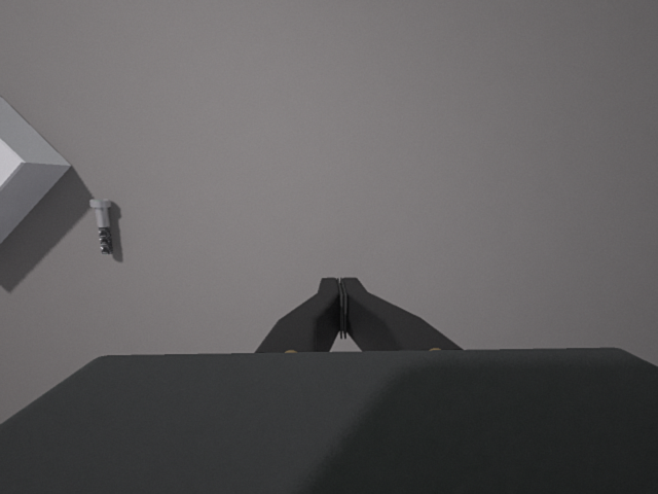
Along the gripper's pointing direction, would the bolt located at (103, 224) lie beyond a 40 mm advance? no
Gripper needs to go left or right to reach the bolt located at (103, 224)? left
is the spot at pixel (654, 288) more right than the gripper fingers yes
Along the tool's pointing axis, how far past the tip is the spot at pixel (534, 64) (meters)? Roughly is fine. 0.01 m
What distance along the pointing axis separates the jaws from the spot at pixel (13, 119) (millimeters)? 14 mm
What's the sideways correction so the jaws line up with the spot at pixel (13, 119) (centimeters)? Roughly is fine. left 17 cm
